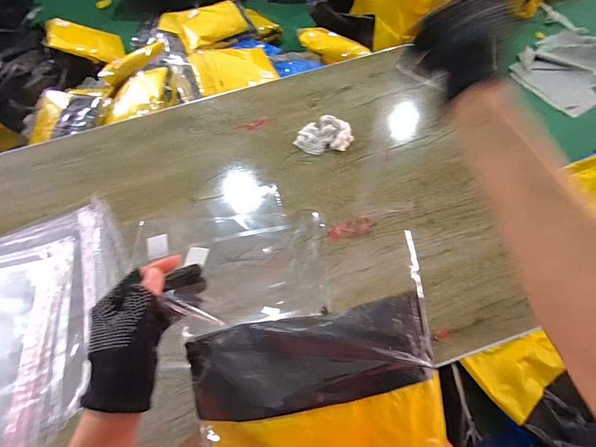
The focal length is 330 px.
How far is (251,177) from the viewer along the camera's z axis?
572 mm

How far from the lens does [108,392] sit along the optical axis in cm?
25.9

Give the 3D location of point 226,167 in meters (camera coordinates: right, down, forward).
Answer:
(-0.126, -0.100, 0.586)

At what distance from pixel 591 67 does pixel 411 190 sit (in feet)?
4.303

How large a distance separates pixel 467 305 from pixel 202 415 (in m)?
0.354

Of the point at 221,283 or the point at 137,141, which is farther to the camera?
the point at 137,141

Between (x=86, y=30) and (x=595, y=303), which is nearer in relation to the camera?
(x=595, y=303)

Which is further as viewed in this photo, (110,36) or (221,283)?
(110,36)

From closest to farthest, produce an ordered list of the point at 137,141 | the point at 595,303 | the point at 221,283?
1. the point at 595,303
2. the point at 221,283
3. the point at 137,141

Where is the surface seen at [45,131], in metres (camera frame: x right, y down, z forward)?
(-0.823, -0.300, 1.084)

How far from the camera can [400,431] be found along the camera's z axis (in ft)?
1.071

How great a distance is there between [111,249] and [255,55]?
2.595 ft

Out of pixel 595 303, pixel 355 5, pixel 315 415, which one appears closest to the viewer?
pixel 595 303

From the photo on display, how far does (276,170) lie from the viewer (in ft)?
1.897

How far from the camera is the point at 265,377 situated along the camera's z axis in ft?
1.099

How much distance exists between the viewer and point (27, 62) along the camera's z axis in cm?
120.4

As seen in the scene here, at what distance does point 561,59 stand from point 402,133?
3.959ft

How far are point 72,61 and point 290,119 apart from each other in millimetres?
1179

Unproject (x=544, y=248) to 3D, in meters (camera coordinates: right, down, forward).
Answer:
(0.185, 0.019, 0.249)

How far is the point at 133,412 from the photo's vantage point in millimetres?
283

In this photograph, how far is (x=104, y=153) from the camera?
63.3cm

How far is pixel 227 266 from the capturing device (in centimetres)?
49.6

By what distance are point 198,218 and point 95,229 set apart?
0.561 ft
